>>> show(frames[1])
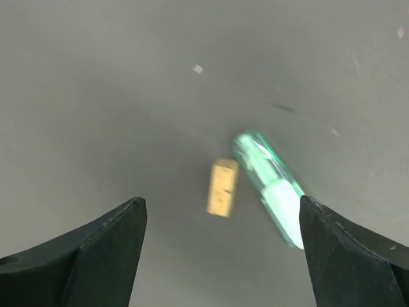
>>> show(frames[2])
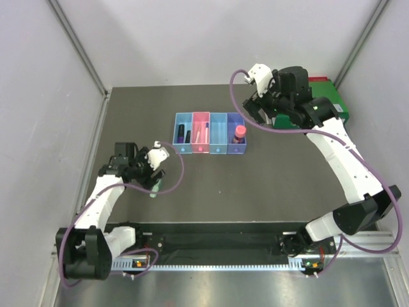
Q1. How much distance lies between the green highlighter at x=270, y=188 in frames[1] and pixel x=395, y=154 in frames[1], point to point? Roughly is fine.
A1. 8cm

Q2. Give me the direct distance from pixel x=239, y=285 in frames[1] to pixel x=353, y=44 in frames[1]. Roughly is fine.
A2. 18cm

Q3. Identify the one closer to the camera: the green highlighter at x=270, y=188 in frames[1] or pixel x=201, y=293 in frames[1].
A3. the green highlighter at x=270, y=188 in frames[1]

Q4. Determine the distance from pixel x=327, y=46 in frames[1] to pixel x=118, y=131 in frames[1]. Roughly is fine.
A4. 15cm

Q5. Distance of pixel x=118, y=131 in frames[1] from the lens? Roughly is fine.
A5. 23cm

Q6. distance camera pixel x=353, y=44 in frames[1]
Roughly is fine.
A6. 18cm

